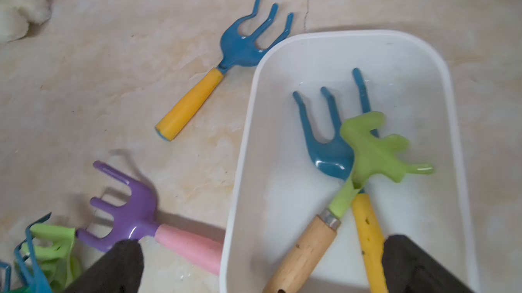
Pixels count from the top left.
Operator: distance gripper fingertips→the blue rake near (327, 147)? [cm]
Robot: Approx. 17.6 centimetres.
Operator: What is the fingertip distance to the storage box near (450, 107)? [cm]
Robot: Approx. 18.4 centimetres.
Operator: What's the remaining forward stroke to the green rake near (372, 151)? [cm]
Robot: Approx. 12.7 centimetres.
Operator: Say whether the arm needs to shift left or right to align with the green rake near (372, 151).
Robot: Right.
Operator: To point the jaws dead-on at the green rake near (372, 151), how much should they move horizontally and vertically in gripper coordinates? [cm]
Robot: 9.8 centimetres right / 4.4 centimetres down.
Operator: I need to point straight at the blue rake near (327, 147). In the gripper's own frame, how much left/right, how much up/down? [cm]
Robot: 6.6 centimetres right / 5.8 centimetres down.
